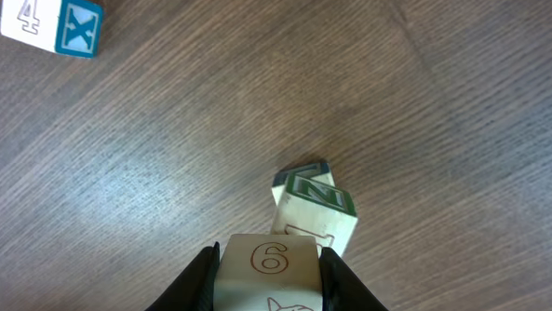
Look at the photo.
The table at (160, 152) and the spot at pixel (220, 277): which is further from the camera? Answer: the table at (160, 152)
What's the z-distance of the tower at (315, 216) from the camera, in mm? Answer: roughly 118 mm
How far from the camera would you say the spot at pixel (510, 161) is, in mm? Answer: roughly 163 mm
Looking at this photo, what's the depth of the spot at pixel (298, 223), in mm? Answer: roughly 119 mm
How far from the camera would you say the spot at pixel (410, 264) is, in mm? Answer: roughly 181 mm
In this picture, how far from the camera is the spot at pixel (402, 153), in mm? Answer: roughly 168 mm
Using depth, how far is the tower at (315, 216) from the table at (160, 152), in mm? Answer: roughly 109 mm
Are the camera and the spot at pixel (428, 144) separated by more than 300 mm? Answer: no
